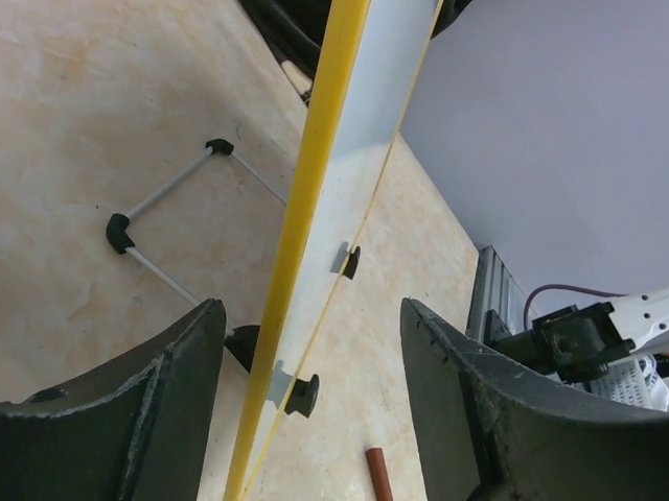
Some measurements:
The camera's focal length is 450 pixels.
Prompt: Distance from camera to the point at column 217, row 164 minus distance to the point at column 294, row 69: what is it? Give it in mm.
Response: -183

